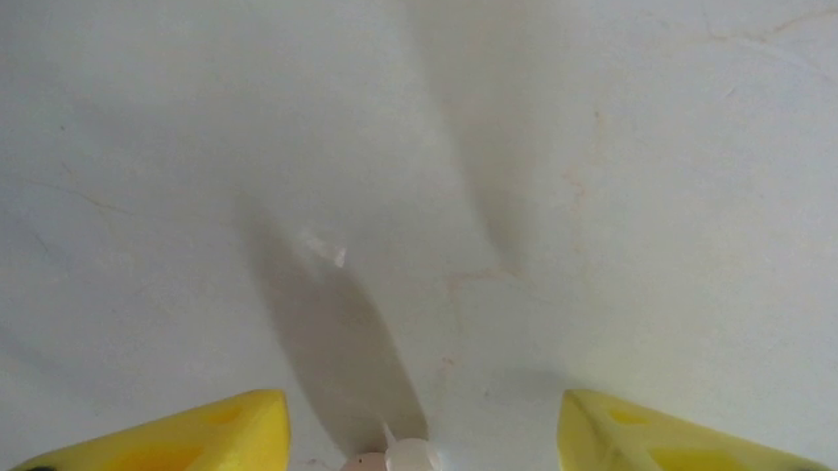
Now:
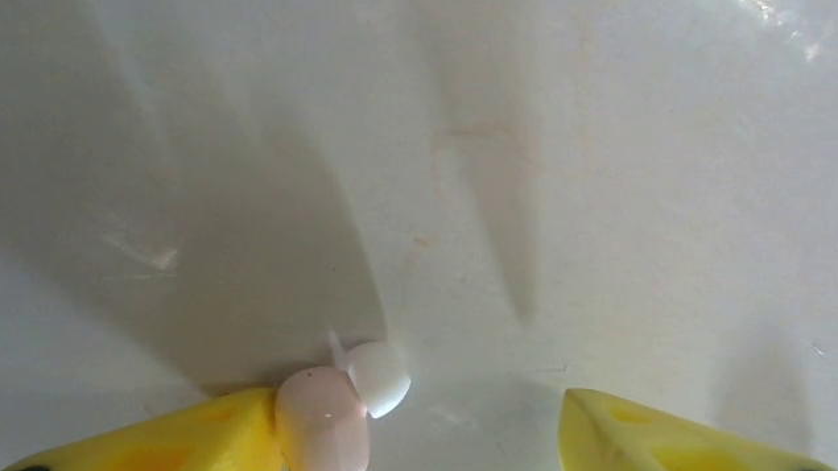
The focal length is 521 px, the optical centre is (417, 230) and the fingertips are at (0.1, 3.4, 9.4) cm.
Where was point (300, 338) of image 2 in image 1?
[361, 426]
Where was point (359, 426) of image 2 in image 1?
out of view
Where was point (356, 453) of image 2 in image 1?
out of view
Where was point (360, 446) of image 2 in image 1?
out of view
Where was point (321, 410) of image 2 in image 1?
out of view
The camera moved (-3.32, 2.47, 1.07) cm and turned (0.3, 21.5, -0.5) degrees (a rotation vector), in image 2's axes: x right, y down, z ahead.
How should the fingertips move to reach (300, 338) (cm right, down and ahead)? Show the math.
In image 1: (361, 426)
Lens distortion: small
With the camera's turn undone = (361, 426) rotated by (-0.3, -21.5, 0.5) degrees = (142, 452)
Parallax in x = 142 − 300 = -158 px
Pixels from centre = 142 − 417 = -275 px
Depth = (focal length × move right − pixels from centre × move ahead) ÷ parallax = (521 × (-3.32) − (-275) × 1.07) ÷ (-158) = (-1729.72 − (-294.25)) ÷ (-158) = -1435.47 ÷ (-158) = 9.1 cm
Right of the camera = (x − centre x) × depth ÷ focal length = (300 − 417) × 9.1 ÷ 521 = -2.0 cm
Down from the camera = (y − centre y) × depth ÷ focal length = (338 − 230) × 9.1 ÷ 521 = 1.9 cm
From the fingertips = (right, down, depth) − fingertips = (-2.0, 1.9, 9.1) − (0.1, 3.4, 9.4) = (-2.1, -1.5, -0.3) cm
If I closed now, would that point be between the fingertips? maybe
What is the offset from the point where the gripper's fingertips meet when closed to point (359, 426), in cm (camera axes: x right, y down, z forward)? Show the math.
In image 1: out of view, so can't triangulate
Depth ≈ 8.9 cm
Right of the camera = (x − centre x) × depth ÷ focal length = (359 − 417) × 8.9 ÷ 521 = -1.0 cm
Down from the camera = (y − centre y) × depth ÷ focal length = (426 − 230) × 8.9 ÷ 521 = 3.3 cm
From the fingertips = (right, down, depth) − fingertips = (-1.0, 3.3, 8.9) − (0.1, 3.4, 9.4) = (-1.1, -0.1, -0.5) cm
If I closed now, would that point be between the fingertips? yes
